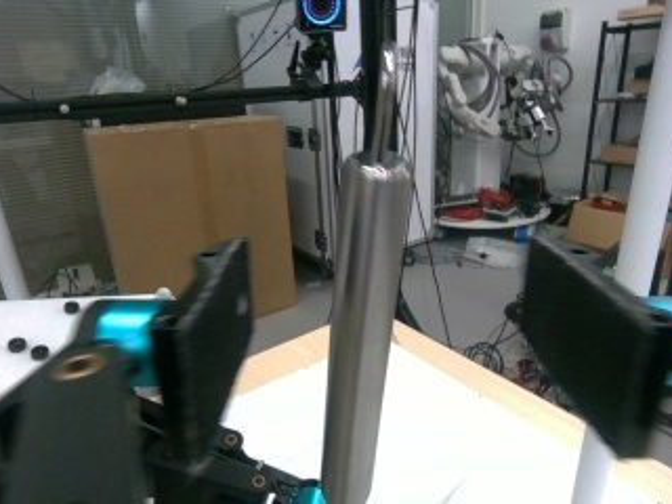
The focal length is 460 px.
Tell which is farther away: the surface at 326,276 or the round handle at 366,316.
=> surface at 326,276
Tell which is farther away: the surface at 551,106 or the surface at 169,70.
=> surface at 551,106
Tell which is farther away: the surface at 578,127 or the surface at 1,162.
=> surface at 578,127
